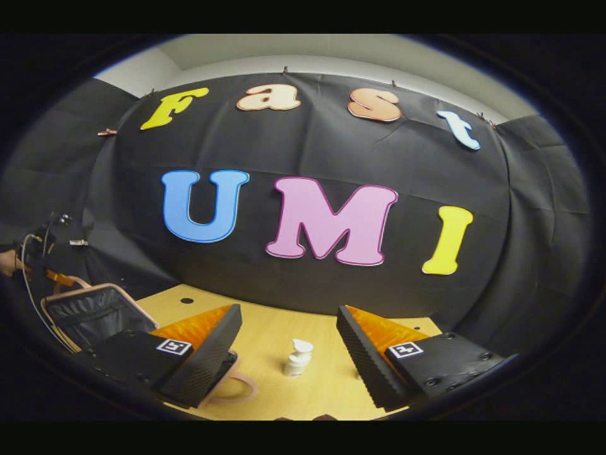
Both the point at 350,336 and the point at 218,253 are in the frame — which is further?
the point at 218,253

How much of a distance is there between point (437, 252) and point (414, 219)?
18.1cm

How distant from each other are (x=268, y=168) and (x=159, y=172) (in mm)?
446

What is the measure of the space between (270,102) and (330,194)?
460 millimetres

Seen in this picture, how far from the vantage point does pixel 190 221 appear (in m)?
0.604

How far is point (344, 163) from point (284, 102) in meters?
0.354

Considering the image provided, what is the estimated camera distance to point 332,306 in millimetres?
630

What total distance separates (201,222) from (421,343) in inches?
27.41

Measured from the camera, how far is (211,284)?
65.8cm

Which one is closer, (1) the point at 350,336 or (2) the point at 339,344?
(1) the point at 350,336

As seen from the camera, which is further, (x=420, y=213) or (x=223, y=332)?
(x=420, y=213)

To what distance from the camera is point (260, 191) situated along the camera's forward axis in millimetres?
577

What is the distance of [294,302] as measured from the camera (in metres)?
0.641

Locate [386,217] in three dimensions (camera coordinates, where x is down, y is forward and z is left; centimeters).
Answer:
(-4.1, 55.7, -26.0)

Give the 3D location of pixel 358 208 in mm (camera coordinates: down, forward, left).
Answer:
(-66, 559, -169)

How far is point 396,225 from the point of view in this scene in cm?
55.8

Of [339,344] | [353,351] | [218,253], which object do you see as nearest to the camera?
[353,351]

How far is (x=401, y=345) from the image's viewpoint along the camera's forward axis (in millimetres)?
66

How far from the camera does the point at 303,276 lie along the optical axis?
2.014 ft

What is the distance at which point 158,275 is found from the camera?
62.5 centimetres

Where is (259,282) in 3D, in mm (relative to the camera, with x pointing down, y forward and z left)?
(215, 633, 152)

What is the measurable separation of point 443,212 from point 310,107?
0.620 m

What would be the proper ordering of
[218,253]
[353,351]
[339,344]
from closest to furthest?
[353,351] < [339,344] < [218,253]
